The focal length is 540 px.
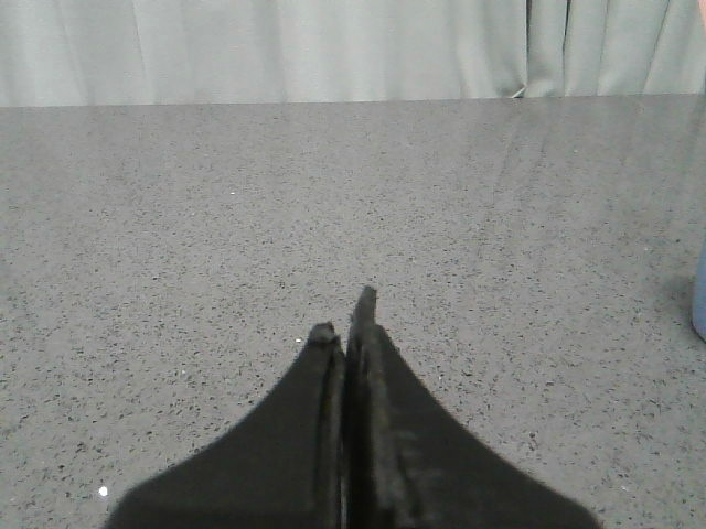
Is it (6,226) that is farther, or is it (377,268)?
(6,226)

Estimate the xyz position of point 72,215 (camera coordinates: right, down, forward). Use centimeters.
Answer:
(-25.5, -2.2, 49.3)

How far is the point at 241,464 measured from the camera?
6.6cm

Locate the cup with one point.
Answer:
(701, 303)

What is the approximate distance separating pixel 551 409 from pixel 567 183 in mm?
303

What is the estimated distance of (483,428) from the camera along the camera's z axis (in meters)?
0.294

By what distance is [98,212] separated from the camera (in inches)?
19.63

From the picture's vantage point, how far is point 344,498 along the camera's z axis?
93 mm

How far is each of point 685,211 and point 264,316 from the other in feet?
1.288

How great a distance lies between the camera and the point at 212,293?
0.395m

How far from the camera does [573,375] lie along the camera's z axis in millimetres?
327

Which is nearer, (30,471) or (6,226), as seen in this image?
(30,471)

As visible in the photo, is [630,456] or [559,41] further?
[559,41]

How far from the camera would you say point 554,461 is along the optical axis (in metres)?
0.277

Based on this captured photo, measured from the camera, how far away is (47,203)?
51.3 cm

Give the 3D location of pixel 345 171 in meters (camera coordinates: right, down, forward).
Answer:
(-0.009, -0.073, 0.571)

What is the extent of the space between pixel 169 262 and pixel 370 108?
410 mm

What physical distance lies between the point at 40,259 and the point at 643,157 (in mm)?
602
